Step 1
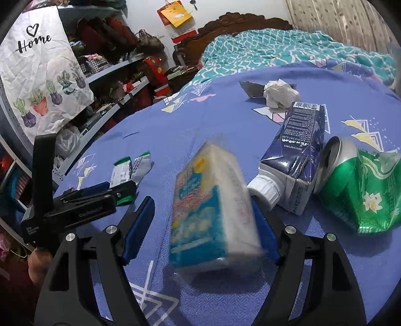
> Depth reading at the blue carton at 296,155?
98 millimetres
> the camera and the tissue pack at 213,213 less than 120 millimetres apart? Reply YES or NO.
YES
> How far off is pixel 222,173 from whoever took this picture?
107 millimetres
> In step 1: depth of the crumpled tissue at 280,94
215 millimetres
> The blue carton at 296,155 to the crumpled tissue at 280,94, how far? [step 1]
172 millimetres
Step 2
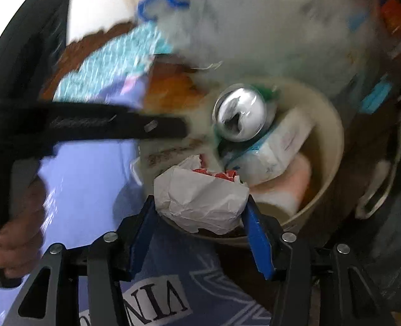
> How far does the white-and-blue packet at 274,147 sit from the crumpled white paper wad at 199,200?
83 millimetres
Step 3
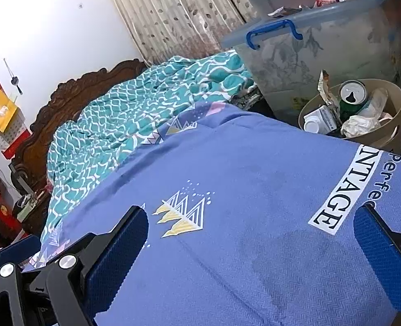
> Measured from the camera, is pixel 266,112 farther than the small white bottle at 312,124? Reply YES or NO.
YES
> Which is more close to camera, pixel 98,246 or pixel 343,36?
Pixel 98,246
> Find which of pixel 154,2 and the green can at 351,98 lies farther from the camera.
Pixel 154,2
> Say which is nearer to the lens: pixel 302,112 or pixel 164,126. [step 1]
Pixel 302,112
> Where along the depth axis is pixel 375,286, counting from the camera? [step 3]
155 millimetres
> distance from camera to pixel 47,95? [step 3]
2064 millimetres
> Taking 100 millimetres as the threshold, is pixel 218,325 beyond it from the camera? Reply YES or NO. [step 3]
YES
